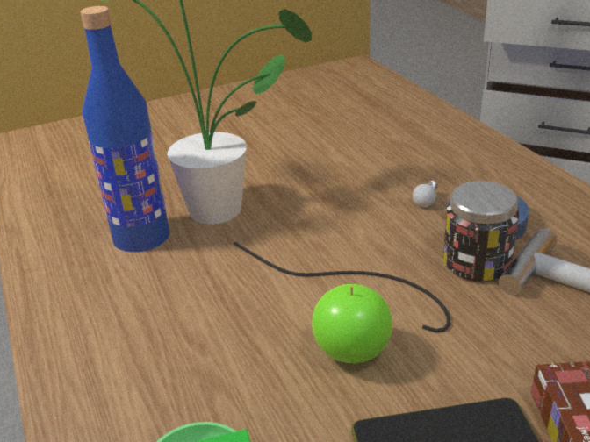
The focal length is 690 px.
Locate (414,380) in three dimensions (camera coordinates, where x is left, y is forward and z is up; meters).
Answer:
(-0.117, 0.677, -0.156)

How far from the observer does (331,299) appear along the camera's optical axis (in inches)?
26.69

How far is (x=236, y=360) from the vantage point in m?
0.713

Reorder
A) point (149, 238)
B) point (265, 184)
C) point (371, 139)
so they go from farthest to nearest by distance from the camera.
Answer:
point (371, 139), point (265, 184), point (149, 238)

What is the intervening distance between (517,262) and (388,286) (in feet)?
0.483

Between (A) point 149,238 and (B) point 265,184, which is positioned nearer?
(A) point 149,238

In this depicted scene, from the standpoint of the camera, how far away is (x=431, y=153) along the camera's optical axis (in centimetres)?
107.3

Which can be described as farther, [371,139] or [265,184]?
[371,139]

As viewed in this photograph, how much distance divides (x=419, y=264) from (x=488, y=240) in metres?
0.100

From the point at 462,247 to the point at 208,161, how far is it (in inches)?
13.15

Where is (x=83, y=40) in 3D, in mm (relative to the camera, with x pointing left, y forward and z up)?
(371, 1207, 317)

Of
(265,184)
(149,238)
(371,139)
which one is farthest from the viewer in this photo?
(371,139)

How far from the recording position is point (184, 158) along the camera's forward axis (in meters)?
0.895

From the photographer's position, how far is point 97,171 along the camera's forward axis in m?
0.839

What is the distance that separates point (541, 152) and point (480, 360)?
69.93 inches

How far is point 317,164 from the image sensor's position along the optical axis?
41.79 inches

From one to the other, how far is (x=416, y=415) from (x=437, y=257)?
26.0 cm

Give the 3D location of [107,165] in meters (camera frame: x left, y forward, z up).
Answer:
(0.224, 0.820, 0.067)

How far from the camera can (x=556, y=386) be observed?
0.613 m

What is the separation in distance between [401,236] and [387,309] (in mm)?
219

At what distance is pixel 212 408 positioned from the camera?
660 mm

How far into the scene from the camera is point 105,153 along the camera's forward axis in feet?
2.662
